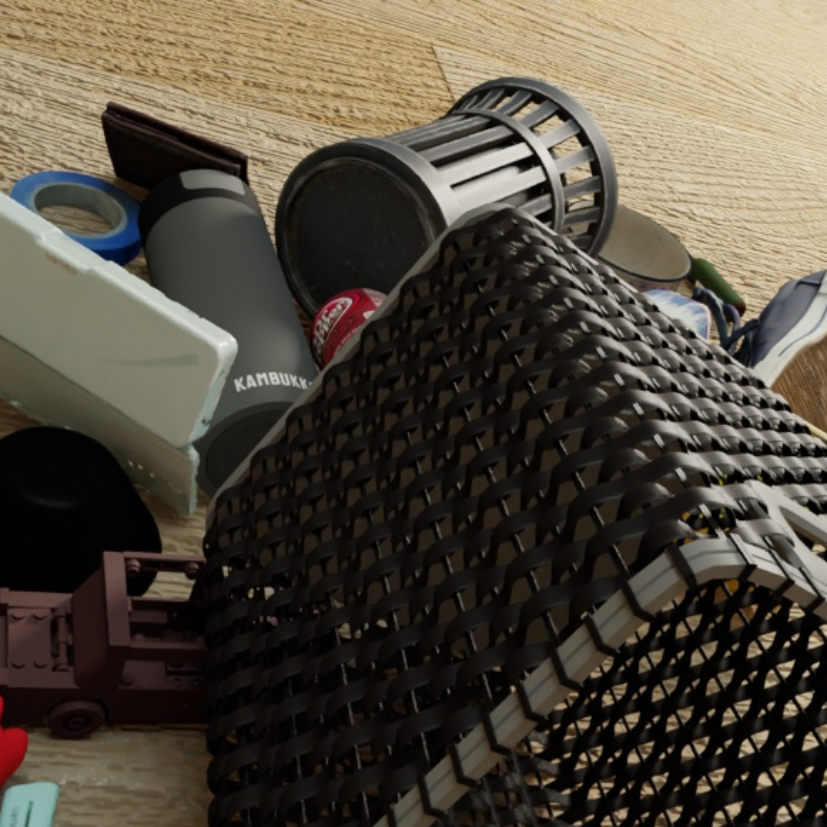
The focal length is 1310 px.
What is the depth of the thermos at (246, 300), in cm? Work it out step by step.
Edge pixels: (180, 171), (248, 453)
Physical span across the view ≈ 17.9 cm
Apparent span = √((248 − 180)² + (453 − 171)²) = 290 px
Distance from the camera = focal length × physical span / apparent span = 1310 × 17.9 / 290 = 80.9 cm
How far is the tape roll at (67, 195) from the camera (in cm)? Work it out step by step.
Edge pixels: (22, 177), (140, 252)
Physical span across the view ≈ 9.5 cm
Apparent span = √((140 − 22)² + (252 − 177)²) = 140 px
Distance from the camera = focal length × physical span / apparent span = 1310 × 9.5 / 140 = 88.9 cm
